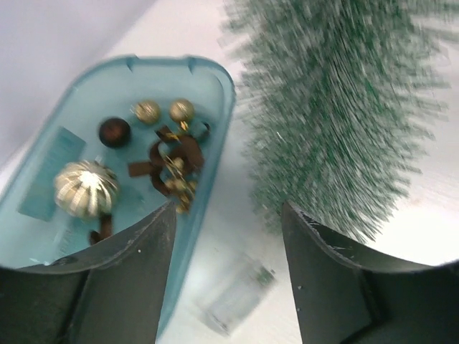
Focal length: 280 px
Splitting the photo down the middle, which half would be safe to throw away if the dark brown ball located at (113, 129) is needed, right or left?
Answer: Right.
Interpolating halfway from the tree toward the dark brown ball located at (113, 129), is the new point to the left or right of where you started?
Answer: Left.
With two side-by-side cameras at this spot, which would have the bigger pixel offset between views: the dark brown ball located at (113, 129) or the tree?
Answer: The tree.
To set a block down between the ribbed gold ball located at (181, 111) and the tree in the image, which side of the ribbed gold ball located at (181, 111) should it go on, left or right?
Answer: Right.
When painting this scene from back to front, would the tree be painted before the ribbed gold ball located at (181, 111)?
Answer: No.
